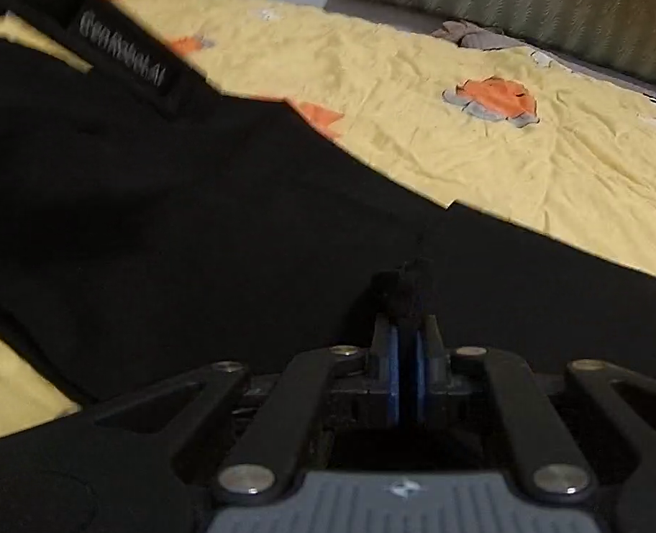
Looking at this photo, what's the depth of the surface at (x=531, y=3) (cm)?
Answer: 118.2 cm
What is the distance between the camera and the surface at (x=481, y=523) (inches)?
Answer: 2.1 in
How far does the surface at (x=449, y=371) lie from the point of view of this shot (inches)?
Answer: 4.1 in
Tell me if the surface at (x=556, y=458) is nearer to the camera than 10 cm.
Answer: Yes
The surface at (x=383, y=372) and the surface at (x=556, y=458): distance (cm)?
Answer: 4.6 cm
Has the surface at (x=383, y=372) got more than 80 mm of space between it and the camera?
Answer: Yes
